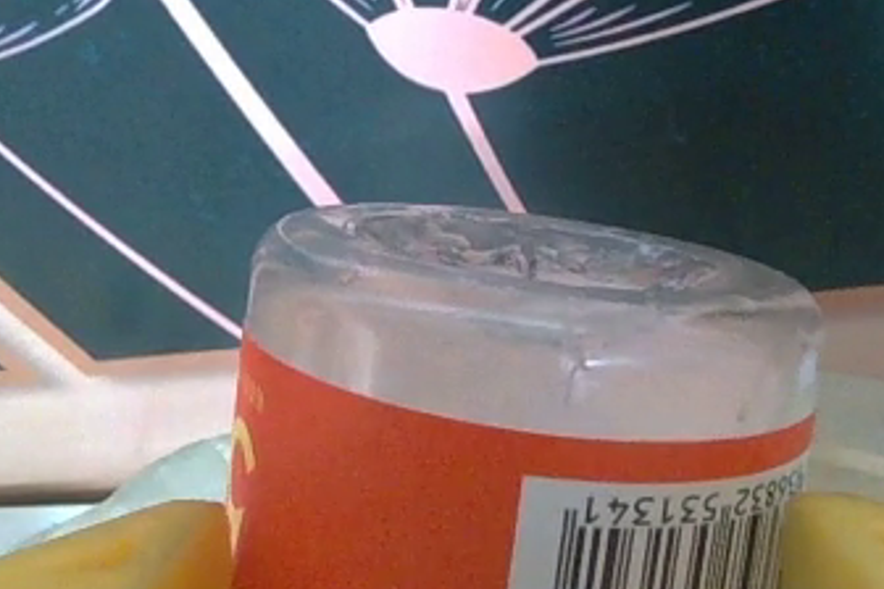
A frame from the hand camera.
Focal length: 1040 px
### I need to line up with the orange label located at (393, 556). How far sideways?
left: 0.9cm

